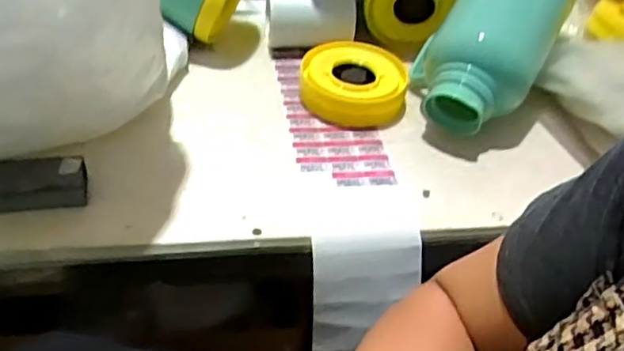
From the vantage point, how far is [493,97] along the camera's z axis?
28.25 inches

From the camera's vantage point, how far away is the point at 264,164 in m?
0.692

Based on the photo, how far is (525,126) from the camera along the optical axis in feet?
2.572

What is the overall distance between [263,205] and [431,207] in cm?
17.6

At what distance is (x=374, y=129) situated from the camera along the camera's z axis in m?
0.752

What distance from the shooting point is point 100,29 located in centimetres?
56.7

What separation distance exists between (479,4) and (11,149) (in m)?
0.537

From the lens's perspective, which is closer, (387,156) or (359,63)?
(387,156)

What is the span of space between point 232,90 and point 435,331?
19.43 inches

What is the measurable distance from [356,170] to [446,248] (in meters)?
0.128

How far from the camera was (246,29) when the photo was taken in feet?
3.091

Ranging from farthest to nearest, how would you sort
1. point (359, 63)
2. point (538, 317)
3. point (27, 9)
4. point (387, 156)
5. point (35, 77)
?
point (359, 63) → point (387, 156) → point (35, 77) → point (27, 9) → point (538, 317)

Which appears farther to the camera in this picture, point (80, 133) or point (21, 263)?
point (80, 133)

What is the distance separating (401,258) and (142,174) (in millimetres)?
281

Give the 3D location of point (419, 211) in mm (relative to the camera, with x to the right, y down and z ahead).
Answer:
(111, 37, 655)

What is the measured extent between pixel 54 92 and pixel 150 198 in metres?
0.134

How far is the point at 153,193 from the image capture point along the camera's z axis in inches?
25.18

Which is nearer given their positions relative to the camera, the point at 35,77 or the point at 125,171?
the point at 35,77

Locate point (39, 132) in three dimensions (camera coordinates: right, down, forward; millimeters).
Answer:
(-265, -42, 616)

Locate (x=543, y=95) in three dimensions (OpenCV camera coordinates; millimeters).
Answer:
(290, -101, 792)

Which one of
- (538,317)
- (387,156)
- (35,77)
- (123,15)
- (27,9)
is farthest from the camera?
(387,156)

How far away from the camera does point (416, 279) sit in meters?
0.634

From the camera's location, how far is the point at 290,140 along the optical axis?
2.398ft
